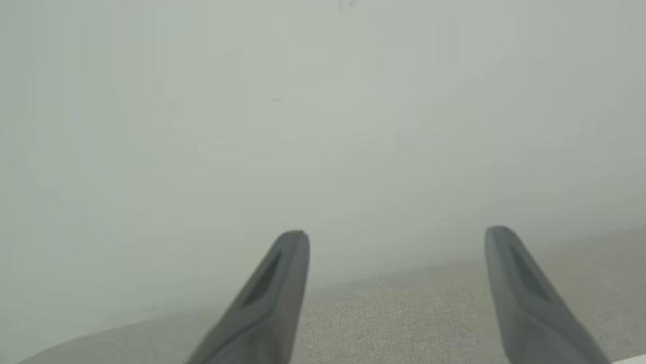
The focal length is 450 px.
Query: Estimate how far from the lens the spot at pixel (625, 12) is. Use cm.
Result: Around 48.3 cm
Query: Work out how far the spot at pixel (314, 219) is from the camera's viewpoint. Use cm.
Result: Around 60.4 cm
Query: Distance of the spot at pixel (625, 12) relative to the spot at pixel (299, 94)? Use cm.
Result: Around 40.3 cm
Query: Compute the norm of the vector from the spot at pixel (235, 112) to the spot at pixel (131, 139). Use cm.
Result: Around 13.0 cm
